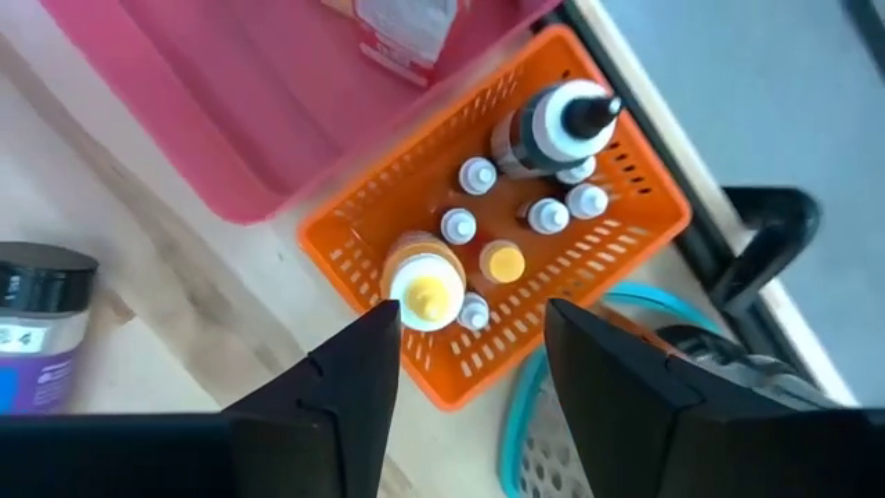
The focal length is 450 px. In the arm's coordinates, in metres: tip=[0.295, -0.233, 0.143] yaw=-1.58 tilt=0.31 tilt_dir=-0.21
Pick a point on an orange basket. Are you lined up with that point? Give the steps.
Orange basket: at (629, 228)
Spot straight below the gripper: (460, 292)
Error right in the image ≈ 0.096 m
Error up in the image ≈ 0.022 m
Image right, in the arm's axes = (cos(yaw), sin(yaw)) = (cos(-1.58), sin(-1.58)) = (-0.009, -1.000)
Image up, in the arm's axes = (-sin(yaw), cos(yaw)) = (1.000, -0.009)
Move = error right * image right + error up * image up = 0.096 * (-0.009, -1.000) + 0.022 * (1.000, -0.009) = (0.021, -0.096) m
New position = tip + move = (0.295, -0.233) + (0.021, -0.096) = (0.316, -0.329) m
Distance to move = sqrt(0.021^2 + (-0.096)^2) = 0.098 m
Lined up (within 0.02 m)? 0.098 >= 0.02, so no
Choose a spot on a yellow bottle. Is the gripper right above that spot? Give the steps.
Yellow bottle: at (426, 282)
Spot straight below the gripper: (460, 292)
Error right in the image ≈ -0.012 m
Error up in the image ≈ 0.004 m
Image right, in the arm's axes = (cos(yaw), sin(yaw)) = (cos(-1.58), sin(-1.58)) = (-0.009, -1.000)
Image up, in the arm's axes = (-sin(yaw), cos(yaw)) = (1.000, -0.009)
Move = error right * image right + error up * image up = -0.012 * (-0.009, -1.000) + 0.004 * (1.000, -0.009) = (0.004, 0.012) m
New position = tip + move = (0.295, -0.233) + (0.004, 0.012) = (0.299, -0.221) m
Distance to move = sqrt(0.004^2 + 0.012^2) = 0.013 m
Lined up (within 0.02 m)? 0.013 < 0.02, so yes
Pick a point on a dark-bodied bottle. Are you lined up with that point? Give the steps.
Dark-bodied bottle: at (546, 126)
Spot straight below the gripper: (460, 292)
Error right in the image ≈ 0.031 m
Error up in the image ≈ 0.060 m
Image right, in the arm's axes = (cos(yaw), sin(yaw)) = (cos(-1.58), sin(-1.58)) = (-0.009, -1.000)
Image up, in the arm's axes = (-sin(yaw), cos(yaw)) = (1.000, -0.009)
Move = error right * image right + error up * image up = 0.031 * (-0.009, -1.000) + 0.060 * (1.000, -0.009) = (0.060, -0.032) m
New position = tip + move = (0.295, -0.233) + (0.060, -0.032) = (0.355, -0.265) m
Distance to move = sqrt(0.060^2 + (-0.032)^2) = 0.068 m
Lined up (within 0.02 m)? 0.068 >= 0.02, so no
